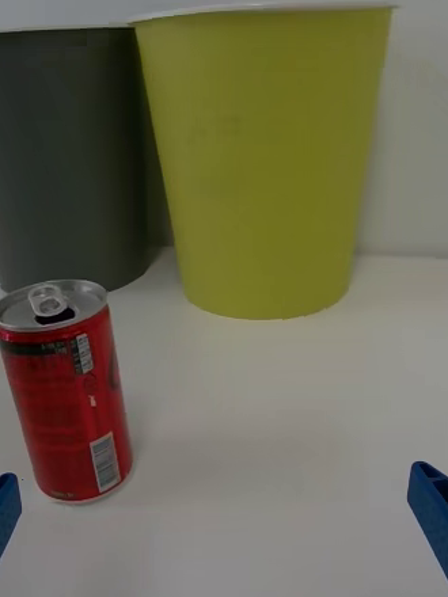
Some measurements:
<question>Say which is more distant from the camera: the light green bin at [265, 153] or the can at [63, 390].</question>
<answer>light green bin</answer>
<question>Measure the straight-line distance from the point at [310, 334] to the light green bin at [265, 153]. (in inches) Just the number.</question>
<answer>6</answer>
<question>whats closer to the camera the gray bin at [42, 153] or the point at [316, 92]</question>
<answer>point at [316, 92]</answer>
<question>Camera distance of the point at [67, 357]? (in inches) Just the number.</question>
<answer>9</answer>
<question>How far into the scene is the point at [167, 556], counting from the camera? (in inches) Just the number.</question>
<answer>9</answer>
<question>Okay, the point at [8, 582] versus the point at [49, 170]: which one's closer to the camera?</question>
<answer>point at [8, 582]</answer>
